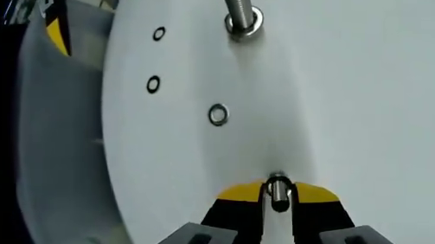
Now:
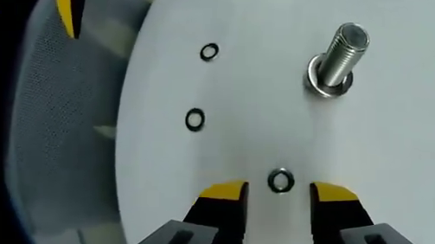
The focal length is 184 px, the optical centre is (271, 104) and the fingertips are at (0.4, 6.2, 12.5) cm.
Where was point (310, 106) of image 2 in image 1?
[235, 52]
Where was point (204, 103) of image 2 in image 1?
[159, 71]
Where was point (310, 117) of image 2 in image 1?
[236, 60]
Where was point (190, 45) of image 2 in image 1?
[146, 34]
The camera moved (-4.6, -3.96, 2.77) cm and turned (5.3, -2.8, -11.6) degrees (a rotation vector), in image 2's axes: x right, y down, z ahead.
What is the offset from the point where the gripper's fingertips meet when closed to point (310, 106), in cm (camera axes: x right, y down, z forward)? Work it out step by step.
In image 1: (235, 52)
Lens distortion: small
With the camera's turn undone = (235, 52) rotated by (-5.3, 2.8, 11.6) degrees = (254, 65)
Shift in x = 254 - 310 = -56 px
Pixels from centre = 254 - 271 = -17 px
Depth = (focal length * move right - pixels from centre * move ahead) / shift = (184 * (-4.6) - (-17) * 2.77) / (-56) = (-846.4 - (-47.09)) / (-56) = -799.31 / (-56) = 14.3 cm
Right of the camera = (x - centre x) * depth / focal length = (310 - 271) * 14.3 / 184 = 3.0 cm
Down from the camera = (y - centre y) * depth / focal length = (106 - 104) * 14.3 / 184 = 0.2 cm
From the fingertips = (right, down, depth) - fingertips = (3.0, 0.2, 14.3) - (0.4, 6.2, 12.5) = (2.6, -6.0, 1.8) cm
Between the fingers? no
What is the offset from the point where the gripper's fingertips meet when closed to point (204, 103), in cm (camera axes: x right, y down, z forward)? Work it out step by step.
In image 1: (159, 71)
Lens distortion: too large to triangulate
Estimated depth ~ 14.4 cm
Right of the camera ~ -5.5 cm
Down from the camera ~ -0.1 cm
From the fingertips = (right, down, depth) - fingertips = (-5.5, -0.1, 14.4) - (0.4, 6.2, 12.5) = (-5.9, -6.3, 1.9) cm
Between the fingers? no
